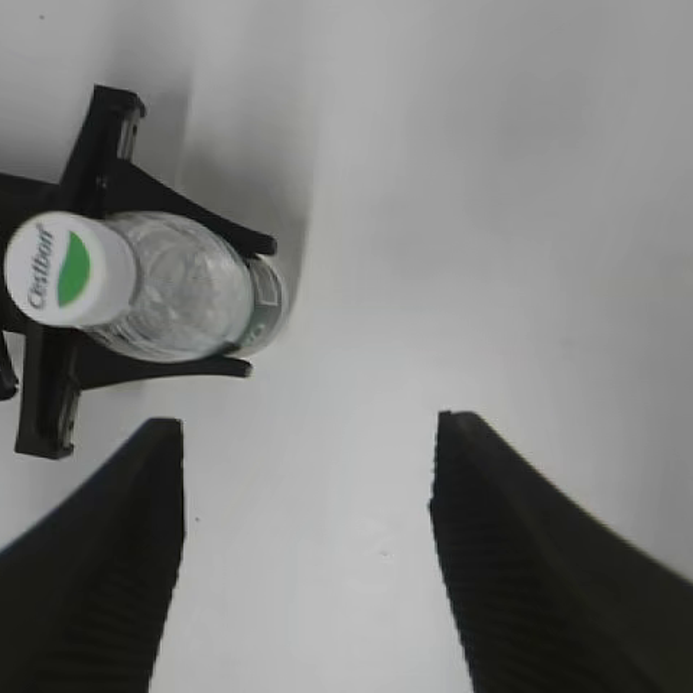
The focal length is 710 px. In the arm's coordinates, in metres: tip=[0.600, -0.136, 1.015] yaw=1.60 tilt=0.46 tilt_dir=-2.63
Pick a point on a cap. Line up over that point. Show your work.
Cap: at (61, 262)
Spot straight below the gripper: (407, 358)
Offset right in the image ≈ -0.081 m
Offset up in the image ≈ 0.039 m
Image right, in the arm's axes = (cos(yaw), sin(yaw)) = (cos(1.60), sin(1.60)) = (-0.029, 1.000)
Image up, in the arm's axes = (-sin(yaw), cos(yaw)) = (-1.000, -0.029)
Move = offset right · image right + offset up · image up = -0.081 · (-0.029, 1.000) + 0.039 · (-1.000, -0.029) = (-0.037, -0.082) m
Target = tip + move = (0.600, -0.136) + (-0.037, -0.082) = (0.563, -0.218) m
Distance to move = √((-0.037)² + (-0.082)²) = 0.090 m
Lined up before moving (within 0.02 m)? 0.090 ≥ 0.02, so no
